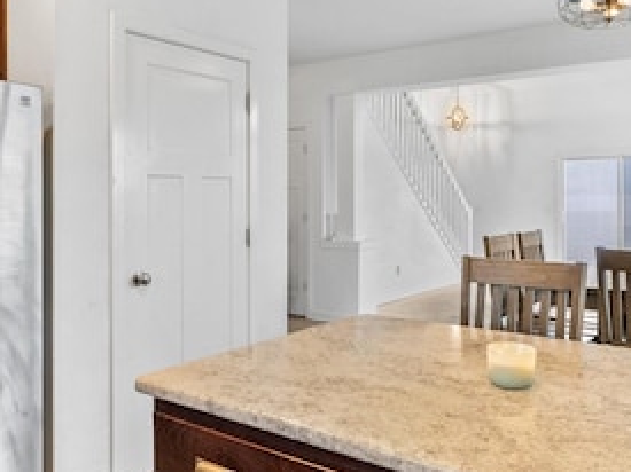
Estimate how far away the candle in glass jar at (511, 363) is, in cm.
130.8
